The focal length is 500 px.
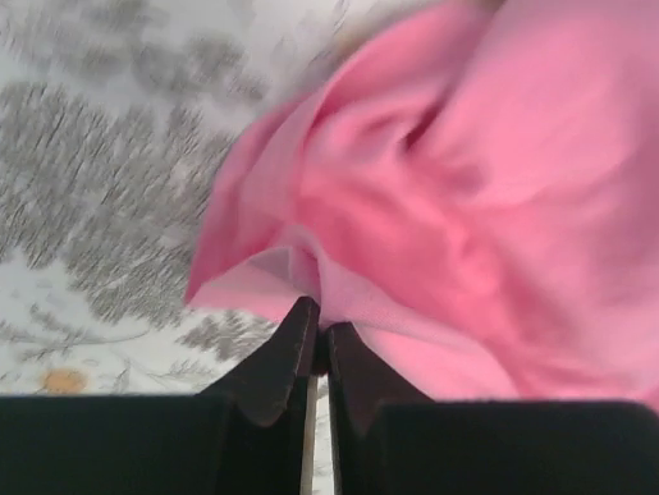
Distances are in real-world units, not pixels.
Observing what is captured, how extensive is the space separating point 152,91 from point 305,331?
108 mm

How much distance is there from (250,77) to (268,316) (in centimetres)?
10.6

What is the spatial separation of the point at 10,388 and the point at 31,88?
0.154 meters

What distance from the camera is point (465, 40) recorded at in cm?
17.0

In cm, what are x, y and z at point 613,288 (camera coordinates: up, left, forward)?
(-1.7, -11.8, 20.8)

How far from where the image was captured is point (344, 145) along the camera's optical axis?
18.1 centimetres

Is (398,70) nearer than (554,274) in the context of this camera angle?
Yes

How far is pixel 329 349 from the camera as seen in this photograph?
10.1 cm

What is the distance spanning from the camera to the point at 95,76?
16.5 cm

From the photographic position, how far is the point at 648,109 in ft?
0.582

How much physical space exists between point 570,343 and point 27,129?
0.765 feet

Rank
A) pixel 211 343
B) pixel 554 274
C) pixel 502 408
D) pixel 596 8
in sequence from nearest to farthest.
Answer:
pixel 502 408, pixel 596 8, pixel 554 274, pixel 211 343

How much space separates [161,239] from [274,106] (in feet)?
0.237

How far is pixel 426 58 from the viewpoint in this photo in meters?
0.172

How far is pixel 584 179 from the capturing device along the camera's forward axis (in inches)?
7.57

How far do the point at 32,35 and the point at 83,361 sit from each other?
147 millimetres

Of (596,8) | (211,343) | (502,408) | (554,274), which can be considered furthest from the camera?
(211,343)

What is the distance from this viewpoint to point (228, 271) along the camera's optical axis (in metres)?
0.196

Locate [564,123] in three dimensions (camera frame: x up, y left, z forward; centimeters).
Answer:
(4.4, -8.4, 18.0)

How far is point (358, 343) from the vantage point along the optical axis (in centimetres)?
10.5

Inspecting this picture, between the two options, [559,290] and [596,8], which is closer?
[596,8]

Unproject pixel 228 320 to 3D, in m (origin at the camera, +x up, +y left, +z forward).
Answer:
(-0.034, 0.047, 0.232)

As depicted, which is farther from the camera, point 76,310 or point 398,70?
point 76,310
